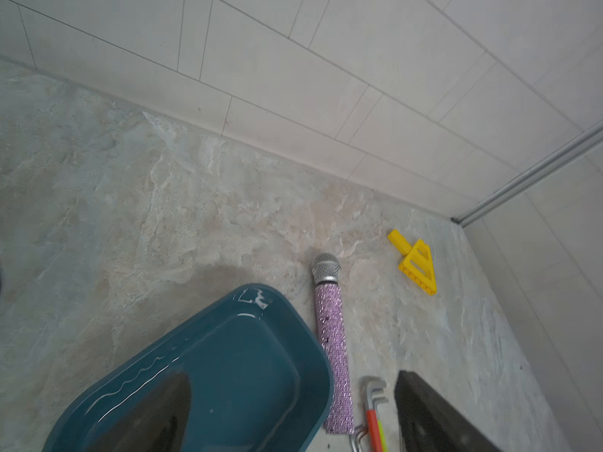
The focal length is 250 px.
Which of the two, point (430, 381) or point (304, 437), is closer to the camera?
point (304, 437)

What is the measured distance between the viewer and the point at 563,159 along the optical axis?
24.98 inches

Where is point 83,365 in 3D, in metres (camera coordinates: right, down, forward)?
(-0.216, 0.129, 0.242)

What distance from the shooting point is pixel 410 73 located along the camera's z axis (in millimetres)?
490

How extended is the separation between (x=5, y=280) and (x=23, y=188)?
11.2 cm

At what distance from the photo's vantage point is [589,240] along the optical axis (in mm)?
633

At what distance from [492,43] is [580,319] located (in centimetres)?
62.8

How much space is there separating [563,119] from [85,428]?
3.006ft

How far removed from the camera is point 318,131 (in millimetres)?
570

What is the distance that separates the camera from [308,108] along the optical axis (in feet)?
1.747

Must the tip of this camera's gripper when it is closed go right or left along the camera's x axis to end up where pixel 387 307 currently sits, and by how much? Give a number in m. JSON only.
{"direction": "right", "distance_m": 0.160}

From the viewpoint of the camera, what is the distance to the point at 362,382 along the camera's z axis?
0.366m

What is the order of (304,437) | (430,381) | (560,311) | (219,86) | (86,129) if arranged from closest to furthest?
(304,437) < (86,129) < (430,381) < (219,86) < (560,311)

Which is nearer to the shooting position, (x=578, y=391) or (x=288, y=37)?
(x=288, y=37)

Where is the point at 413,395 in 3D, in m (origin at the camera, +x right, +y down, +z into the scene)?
(0.035, 0.049, 0.078)

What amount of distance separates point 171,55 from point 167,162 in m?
0.182

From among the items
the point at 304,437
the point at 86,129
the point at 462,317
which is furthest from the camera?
the point at 462,317

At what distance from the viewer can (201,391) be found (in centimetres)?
27.2

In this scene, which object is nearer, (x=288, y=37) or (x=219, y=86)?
(x=288, y=37)

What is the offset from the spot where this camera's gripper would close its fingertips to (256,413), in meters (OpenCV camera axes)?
(-0.050, 0.150, 0.192)

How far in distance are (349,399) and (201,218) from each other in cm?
31.3

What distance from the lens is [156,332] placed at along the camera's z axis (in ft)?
0.931

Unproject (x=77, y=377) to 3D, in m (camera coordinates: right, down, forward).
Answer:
(-0.216, 0.137, 0.236)

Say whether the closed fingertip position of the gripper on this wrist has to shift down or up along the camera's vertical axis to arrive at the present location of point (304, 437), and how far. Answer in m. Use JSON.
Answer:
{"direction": "down", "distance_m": 0.150}

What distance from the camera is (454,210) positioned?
766mm

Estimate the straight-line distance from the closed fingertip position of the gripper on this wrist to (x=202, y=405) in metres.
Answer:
0.240

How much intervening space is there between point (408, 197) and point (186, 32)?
0.622m
